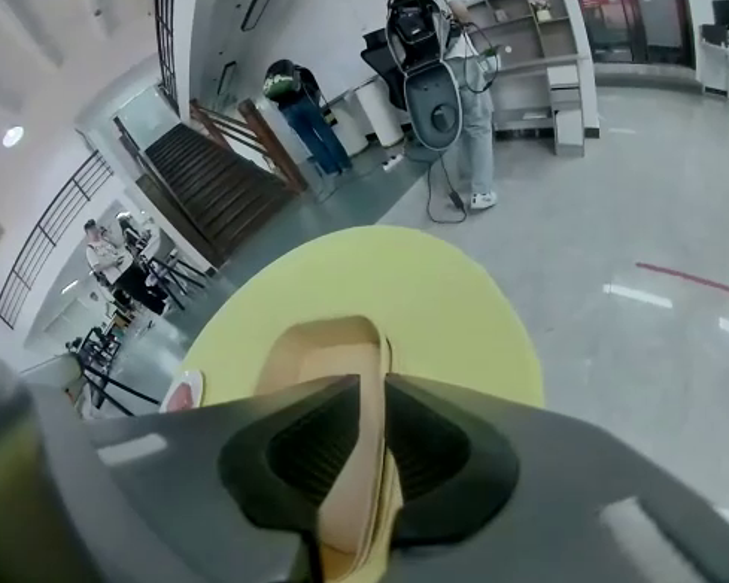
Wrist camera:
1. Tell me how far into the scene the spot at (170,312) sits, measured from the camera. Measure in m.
2.36
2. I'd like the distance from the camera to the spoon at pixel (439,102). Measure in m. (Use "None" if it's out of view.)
None
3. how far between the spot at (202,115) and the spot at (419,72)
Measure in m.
4.01
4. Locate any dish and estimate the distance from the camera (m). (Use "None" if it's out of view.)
(178,392), 0.31 m
